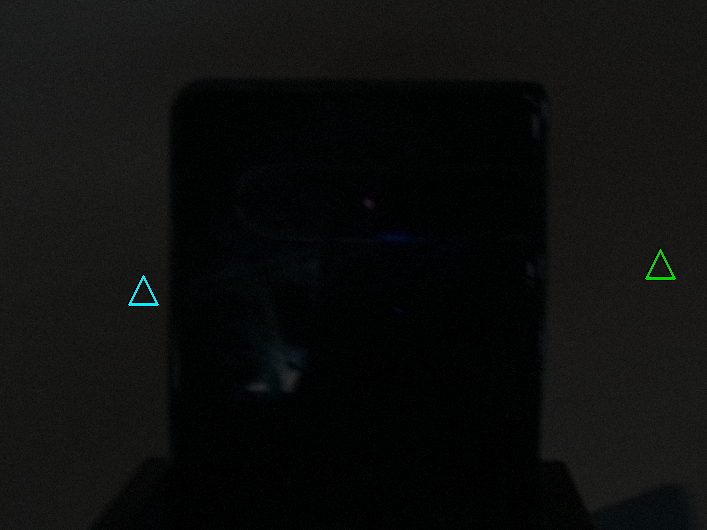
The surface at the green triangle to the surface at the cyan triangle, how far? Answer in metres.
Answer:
0.213 m.
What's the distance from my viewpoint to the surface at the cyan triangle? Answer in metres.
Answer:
0.289 m.
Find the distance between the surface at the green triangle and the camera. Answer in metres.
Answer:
0.304 m.
